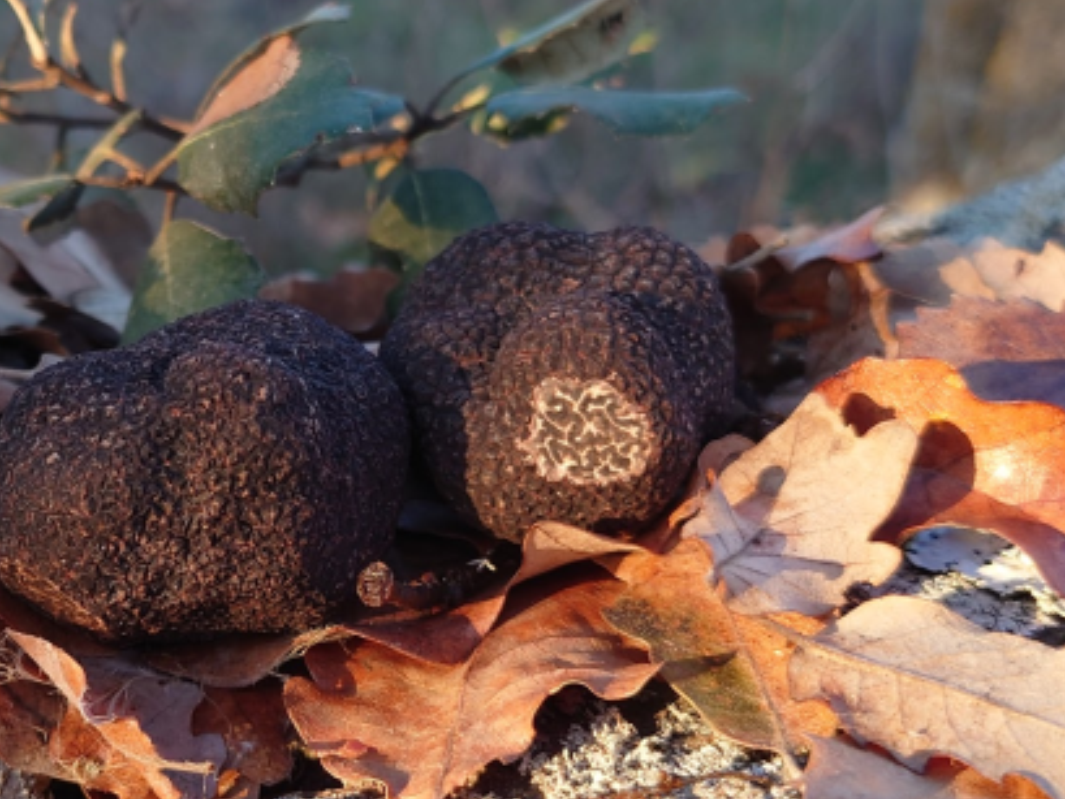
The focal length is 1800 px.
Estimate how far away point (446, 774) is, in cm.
19.9
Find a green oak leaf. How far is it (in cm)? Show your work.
Position in the image: (600, 108)
Endpoints: (477, 115), (743, 100)
Span in the image = √((743 − 477)² + (115 − 100)²) = 266 px
True span ≈ 3.9 cm
Depth = focal length × true span / span in the image = 1800 × 3.9 / 266 = 26.4 cm
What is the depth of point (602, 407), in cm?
20.9
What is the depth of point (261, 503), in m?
0.202
